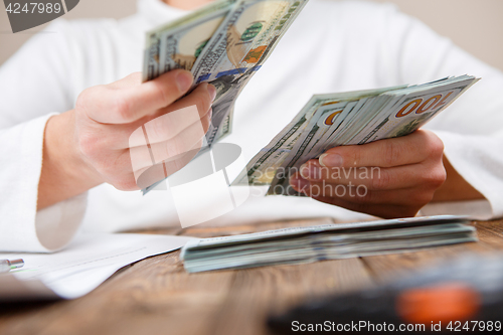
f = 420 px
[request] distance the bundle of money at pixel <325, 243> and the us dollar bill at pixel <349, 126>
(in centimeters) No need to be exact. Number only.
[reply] 8
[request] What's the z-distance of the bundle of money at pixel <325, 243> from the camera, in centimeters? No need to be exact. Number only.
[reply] 20
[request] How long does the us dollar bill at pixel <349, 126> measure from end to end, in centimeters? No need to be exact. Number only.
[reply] 16
